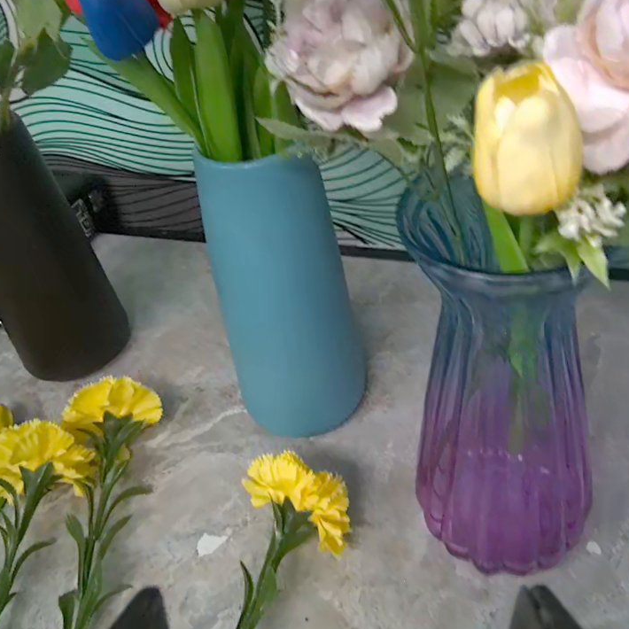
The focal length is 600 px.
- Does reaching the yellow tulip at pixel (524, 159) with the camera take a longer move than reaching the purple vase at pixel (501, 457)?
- No
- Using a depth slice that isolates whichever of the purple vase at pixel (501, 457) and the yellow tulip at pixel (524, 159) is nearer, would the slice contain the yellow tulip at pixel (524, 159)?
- Yes
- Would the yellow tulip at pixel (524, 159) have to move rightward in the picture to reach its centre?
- No
